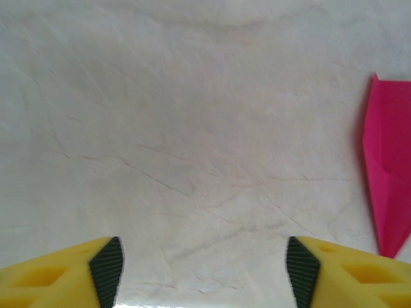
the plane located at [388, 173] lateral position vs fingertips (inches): right: 7.6
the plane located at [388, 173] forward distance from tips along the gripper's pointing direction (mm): 156
